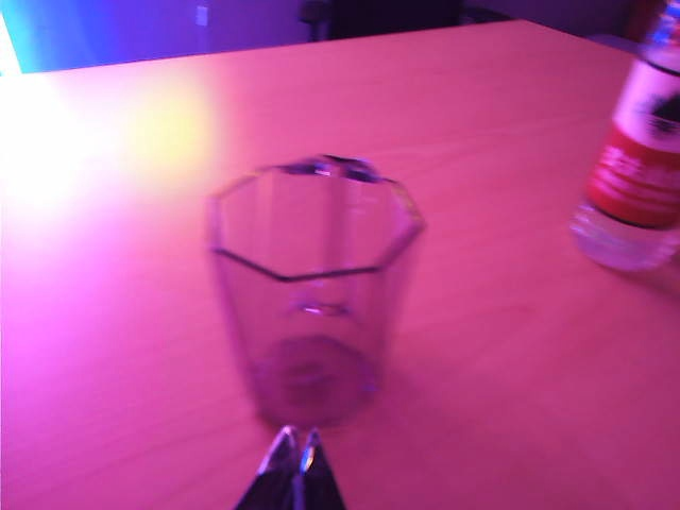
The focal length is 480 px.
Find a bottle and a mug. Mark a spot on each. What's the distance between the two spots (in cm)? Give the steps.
Bottle: at (638, 171), depth ≈ 28.6 cm
Mug: at (313, 299), depth ≈ 15.8 cm
Gap in the image plane ≈ 19.3 cm
Depth gap = 28.6 − 15.8 = 12.8 cm
Distance = √(gap in the image plane² + depth gap²) = √(19.3² + 12.8²) = 23.2 cm
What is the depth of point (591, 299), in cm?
29.8
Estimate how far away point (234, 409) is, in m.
0.227
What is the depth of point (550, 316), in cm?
28.6
